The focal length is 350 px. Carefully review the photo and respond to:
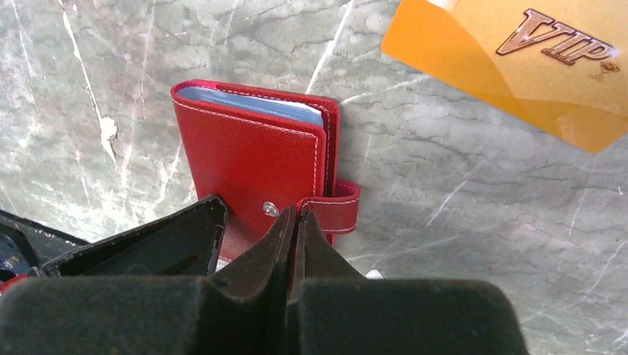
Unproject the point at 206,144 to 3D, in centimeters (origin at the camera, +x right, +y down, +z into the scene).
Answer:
(-5.0, -1.5, 16.3)

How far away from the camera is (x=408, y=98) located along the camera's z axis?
136 mm

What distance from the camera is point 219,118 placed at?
149mm

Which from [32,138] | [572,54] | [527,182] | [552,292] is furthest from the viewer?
[32,138]

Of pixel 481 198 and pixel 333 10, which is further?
pixel 481 198

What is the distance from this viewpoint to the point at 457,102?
0.427 feet

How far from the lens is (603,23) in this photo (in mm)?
99

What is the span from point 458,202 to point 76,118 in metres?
0.22

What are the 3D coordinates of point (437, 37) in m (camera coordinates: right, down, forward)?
(0.042, -0.047, 0.118)

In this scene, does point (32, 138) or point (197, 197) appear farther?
point (32, 138)

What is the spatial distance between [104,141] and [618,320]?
28.6 centimetres

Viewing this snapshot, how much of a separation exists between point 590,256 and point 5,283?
558 mm

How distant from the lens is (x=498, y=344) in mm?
30

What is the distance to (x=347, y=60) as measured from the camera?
135mm

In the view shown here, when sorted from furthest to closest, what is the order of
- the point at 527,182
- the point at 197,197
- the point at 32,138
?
the point at 32,138
the point at 197,197
the point at 527,182

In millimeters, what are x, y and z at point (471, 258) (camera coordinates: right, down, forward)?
(75, 39, 170)

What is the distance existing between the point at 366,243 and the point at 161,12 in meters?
0.15

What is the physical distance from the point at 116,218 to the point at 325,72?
205mm

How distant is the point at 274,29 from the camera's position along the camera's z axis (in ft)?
0.45

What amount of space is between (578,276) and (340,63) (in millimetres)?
139

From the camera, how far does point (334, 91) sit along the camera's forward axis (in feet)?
0.47

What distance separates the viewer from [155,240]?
6.17 inches

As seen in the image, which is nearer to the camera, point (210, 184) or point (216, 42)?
point (216, 42)
